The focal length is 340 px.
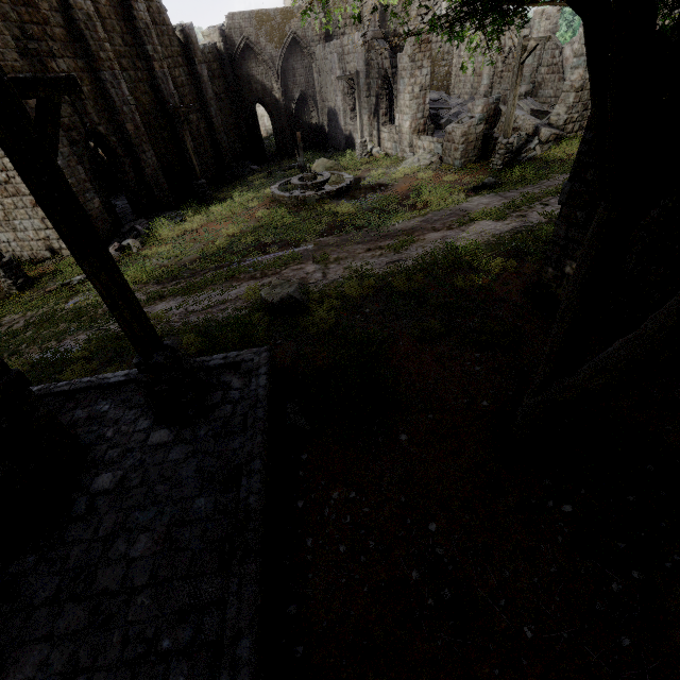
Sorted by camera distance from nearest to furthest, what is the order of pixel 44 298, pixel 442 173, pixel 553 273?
pixel 553 273 < pixel 44 298 < pixel 442 173

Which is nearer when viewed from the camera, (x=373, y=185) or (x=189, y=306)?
(x=189, y=306)

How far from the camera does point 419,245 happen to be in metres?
11.2

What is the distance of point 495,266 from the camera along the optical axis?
31.1 feet

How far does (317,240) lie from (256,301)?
455 centimetres

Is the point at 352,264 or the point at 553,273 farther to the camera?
the point at 352,264

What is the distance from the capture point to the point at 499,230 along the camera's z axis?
36.4 ft

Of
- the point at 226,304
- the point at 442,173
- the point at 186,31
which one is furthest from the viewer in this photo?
the point at 186,31

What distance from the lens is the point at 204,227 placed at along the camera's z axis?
15.6 meters

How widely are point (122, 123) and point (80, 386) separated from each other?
15666 millimetres

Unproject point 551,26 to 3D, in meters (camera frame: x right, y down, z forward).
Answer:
(15.18, -22.48, 24.34)

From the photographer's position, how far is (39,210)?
47.8 feet

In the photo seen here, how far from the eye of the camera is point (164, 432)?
5672 mm

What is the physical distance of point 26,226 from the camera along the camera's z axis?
15188 millimetres

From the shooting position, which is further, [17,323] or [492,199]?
[492,199]

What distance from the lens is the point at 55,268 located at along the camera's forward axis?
14.4 metres

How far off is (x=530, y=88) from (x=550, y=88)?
167 centimetres

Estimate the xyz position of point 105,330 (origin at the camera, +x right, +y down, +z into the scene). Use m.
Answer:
(-6.77, -0.26, 9.83)

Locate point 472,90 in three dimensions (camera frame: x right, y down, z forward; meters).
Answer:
(12.67, -23.86, 32.56)

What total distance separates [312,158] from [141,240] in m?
15.3

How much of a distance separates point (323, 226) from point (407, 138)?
10934mm

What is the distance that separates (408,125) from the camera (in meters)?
19.8

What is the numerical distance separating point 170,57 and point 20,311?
17.9 meters
